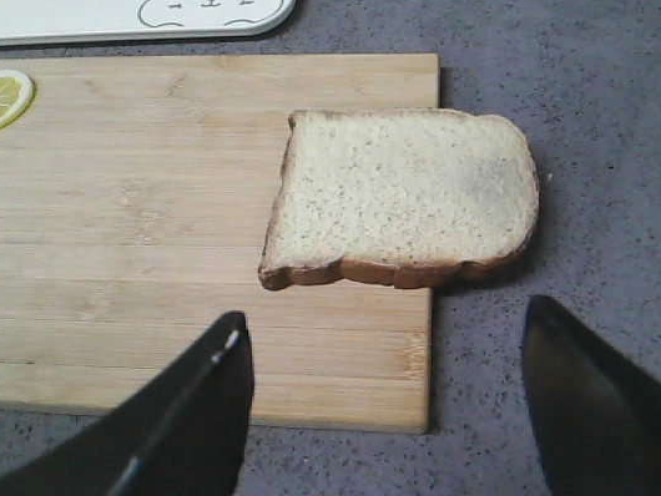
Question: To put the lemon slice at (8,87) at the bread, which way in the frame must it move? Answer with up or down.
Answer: down

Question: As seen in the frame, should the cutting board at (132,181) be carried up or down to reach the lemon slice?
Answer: up

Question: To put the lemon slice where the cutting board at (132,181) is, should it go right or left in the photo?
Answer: right

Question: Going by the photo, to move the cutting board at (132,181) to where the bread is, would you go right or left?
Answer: right

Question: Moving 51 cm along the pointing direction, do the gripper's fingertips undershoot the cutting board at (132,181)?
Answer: no

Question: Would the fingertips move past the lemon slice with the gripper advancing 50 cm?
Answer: yes

